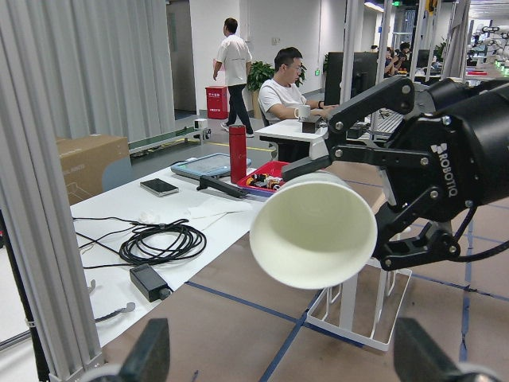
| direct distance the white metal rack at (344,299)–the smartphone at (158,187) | 38.3 inches |
